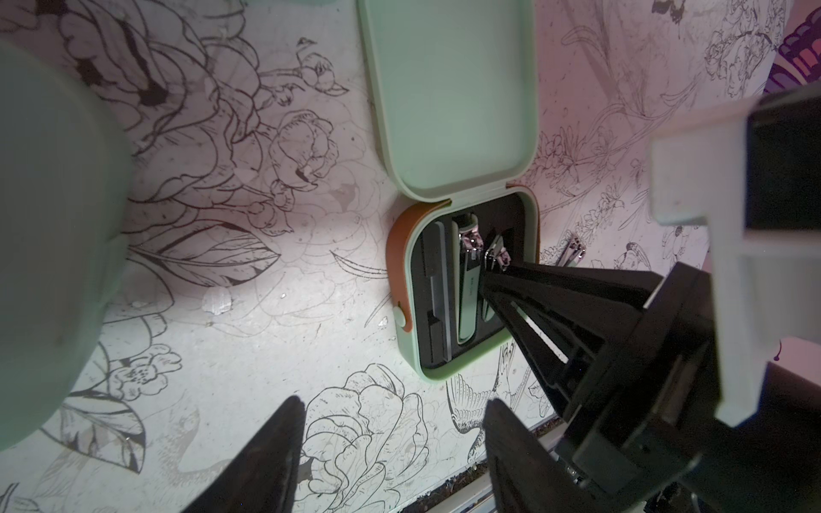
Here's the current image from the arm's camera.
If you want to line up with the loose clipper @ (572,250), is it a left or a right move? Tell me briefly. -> From what I can see, right.
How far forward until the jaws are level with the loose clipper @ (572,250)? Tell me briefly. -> Roughly 0.170 m.
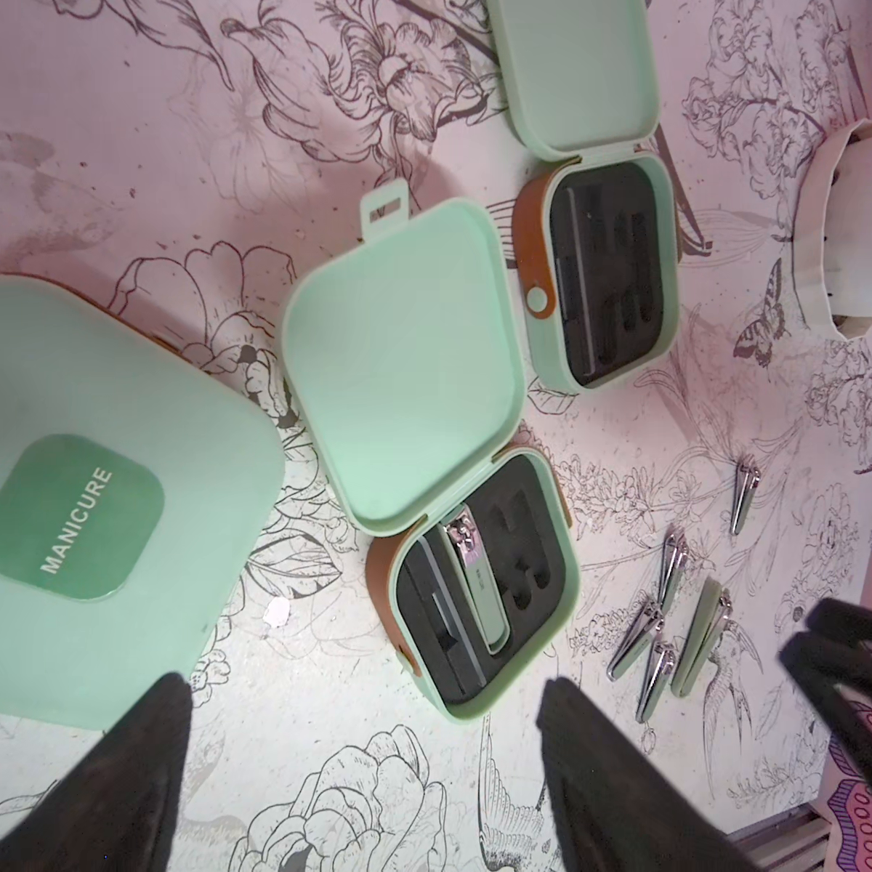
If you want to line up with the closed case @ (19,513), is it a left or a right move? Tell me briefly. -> From what I can see, left.
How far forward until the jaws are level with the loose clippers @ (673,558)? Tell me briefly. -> Roughly 0.204 m.
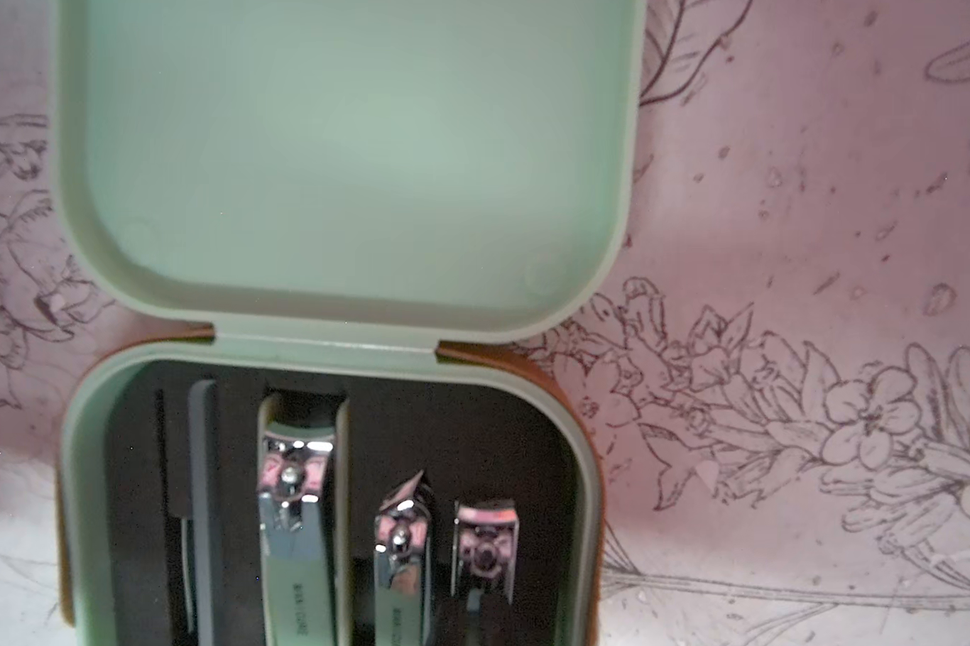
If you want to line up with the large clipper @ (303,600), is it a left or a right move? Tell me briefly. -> From what I can see, left.
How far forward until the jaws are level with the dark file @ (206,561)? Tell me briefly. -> Roughly 0.012 m.
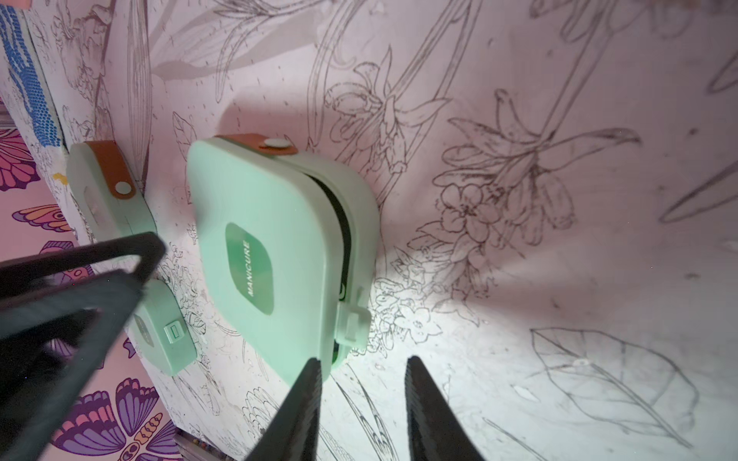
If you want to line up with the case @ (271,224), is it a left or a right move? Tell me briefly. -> From what I can see, left.
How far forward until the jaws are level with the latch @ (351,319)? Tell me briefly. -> Roughly 0.017 m.
